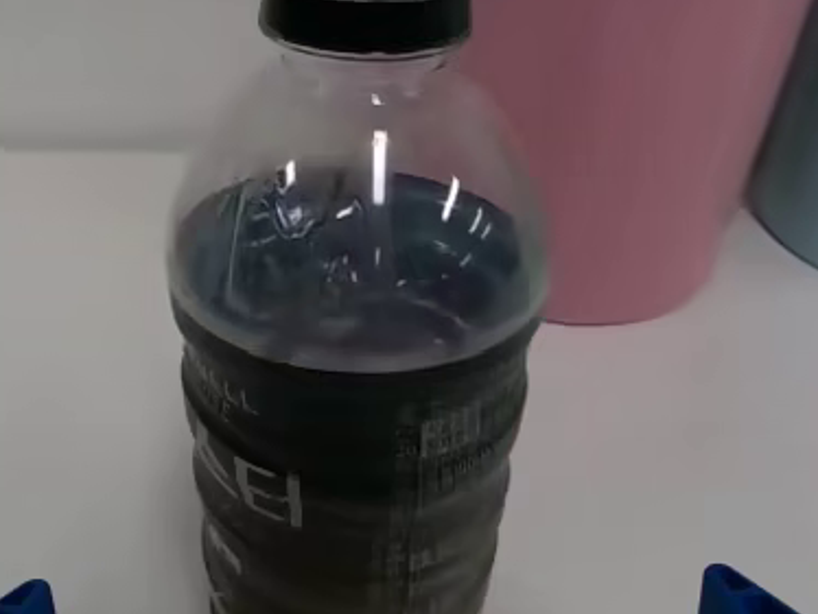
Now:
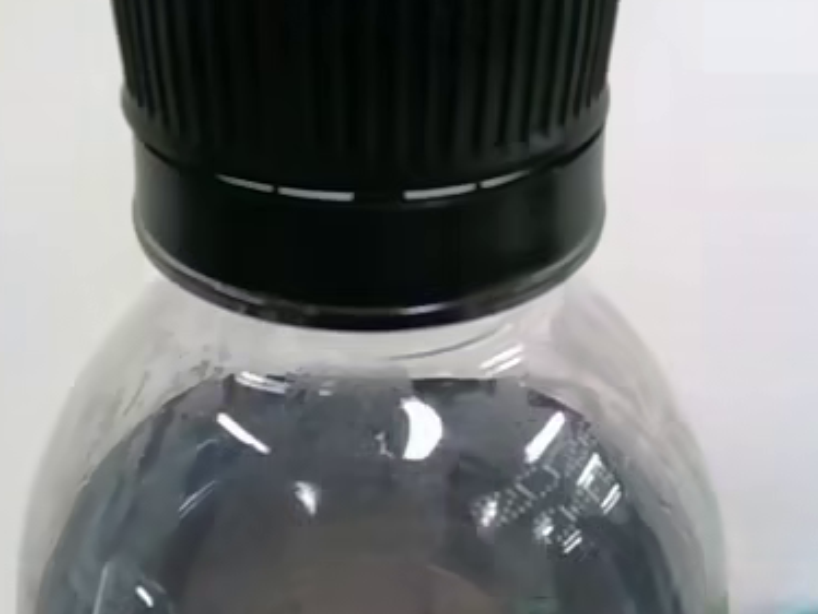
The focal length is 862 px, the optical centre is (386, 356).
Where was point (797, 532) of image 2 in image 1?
out of view
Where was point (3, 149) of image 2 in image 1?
out of view
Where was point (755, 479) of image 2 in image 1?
out of view
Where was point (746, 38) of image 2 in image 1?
out of view
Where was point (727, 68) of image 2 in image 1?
out of view
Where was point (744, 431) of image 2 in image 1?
out of view
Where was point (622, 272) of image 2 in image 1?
out of view
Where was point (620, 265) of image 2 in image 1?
out of view
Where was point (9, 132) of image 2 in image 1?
out of view
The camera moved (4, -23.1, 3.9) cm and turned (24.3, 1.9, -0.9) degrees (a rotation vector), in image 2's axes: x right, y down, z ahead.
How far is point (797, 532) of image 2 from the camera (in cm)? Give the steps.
Match in image 1: out of view, so can't triangulate
Depth ~ 39.3 cm
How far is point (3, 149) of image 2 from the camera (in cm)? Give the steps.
Match in image 1: out of view, so can't triangulate
Depth ~ 33.4 cm
